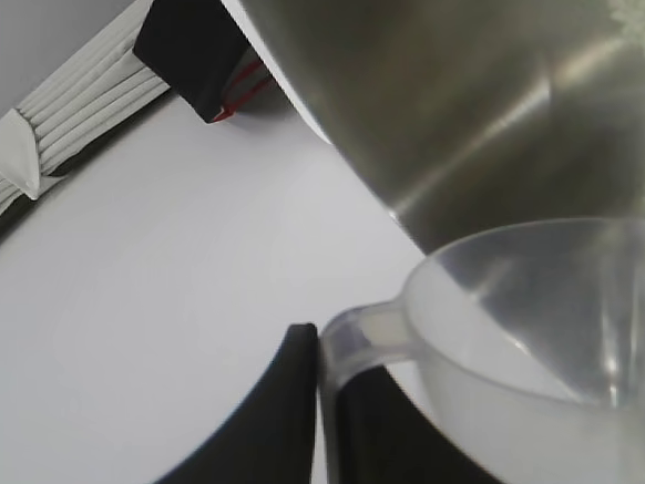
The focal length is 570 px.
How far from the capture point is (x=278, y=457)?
2.90 inches

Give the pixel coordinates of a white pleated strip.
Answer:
(53, 117)

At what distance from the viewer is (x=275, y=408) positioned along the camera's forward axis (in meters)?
0.087

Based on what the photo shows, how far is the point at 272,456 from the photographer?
74mm

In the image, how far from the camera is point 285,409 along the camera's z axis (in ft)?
0.285

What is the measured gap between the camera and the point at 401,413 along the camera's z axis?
0.087 meters

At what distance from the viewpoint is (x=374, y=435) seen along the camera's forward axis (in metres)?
0.080

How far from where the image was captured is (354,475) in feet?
0.240

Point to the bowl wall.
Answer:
(462, 95)
